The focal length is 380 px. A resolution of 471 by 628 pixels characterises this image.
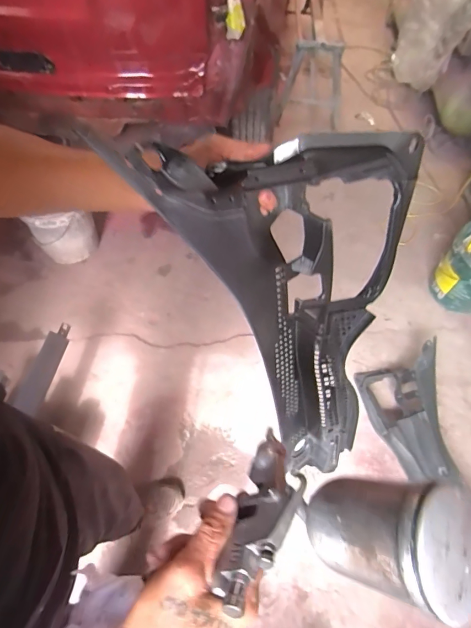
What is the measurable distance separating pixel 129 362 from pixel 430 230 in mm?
1564

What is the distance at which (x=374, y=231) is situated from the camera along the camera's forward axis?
1975 millimetres

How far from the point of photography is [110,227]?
1.840m

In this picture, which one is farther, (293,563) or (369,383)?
(369,383)

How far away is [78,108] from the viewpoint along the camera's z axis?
1445 mm

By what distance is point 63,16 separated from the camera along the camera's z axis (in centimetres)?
117.5

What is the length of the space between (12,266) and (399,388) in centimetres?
166.4

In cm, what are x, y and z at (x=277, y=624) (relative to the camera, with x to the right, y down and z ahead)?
(11.5, 86.0, 104.0)

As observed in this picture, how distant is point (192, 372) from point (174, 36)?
1.307 meters

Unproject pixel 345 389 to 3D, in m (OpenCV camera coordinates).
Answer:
(0.177, 0.122, 0.604)

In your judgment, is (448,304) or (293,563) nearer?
(293,563)

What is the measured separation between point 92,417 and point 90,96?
1161 mm

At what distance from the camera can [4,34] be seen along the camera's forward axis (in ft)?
4.065

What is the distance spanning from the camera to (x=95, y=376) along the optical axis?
138.8 cm

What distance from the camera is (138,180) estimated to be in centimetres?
32.4

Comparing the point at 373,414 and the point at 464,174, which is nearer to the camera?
the point at 373,414

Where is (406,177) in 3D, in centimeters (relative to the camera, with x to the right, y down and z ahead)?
(20.3, -16.1, 44.5)

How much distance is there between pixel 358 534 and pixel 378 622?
3.644 feet

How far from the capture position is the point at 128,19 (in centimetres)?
147.6

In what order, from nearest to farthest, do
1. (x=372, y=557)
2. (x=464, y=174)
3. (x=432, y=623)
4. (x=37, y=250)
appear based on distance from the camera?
(x=372, y=557) → (x=432, y=623) → (x=37, y=250) → (x=464, y=174)

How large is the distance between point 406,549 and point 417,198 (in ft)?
6.791

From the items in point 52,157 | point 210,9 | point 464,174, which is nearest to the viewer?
point 52,157

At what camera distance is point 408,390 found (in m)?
1.340
